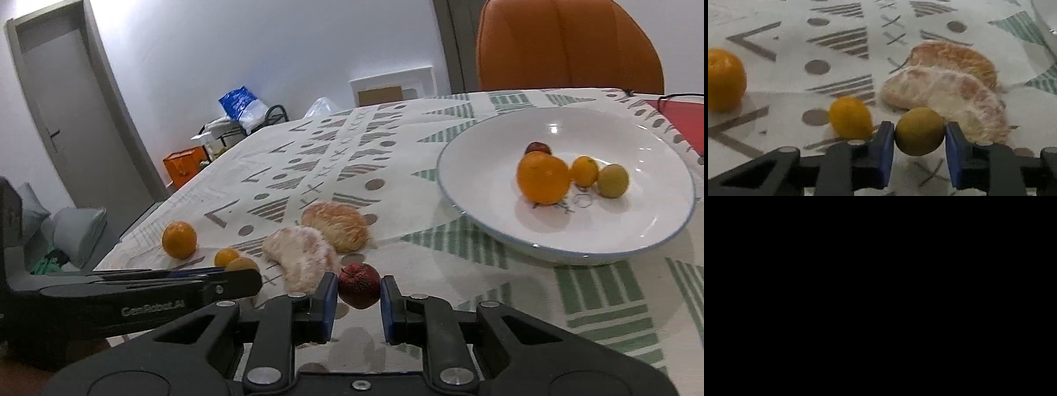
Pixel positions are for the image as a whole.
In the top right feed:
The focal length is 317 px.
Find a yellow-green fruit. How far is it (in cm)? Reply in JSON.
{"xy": [919, 131], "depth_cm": 14.1}
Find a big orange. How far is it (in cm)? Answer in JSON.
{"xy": [717, 80], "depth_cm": 15.6}
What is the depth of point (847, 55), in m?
0.24
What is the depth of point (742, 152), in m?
0.15
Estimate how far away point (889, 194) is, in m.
0.16
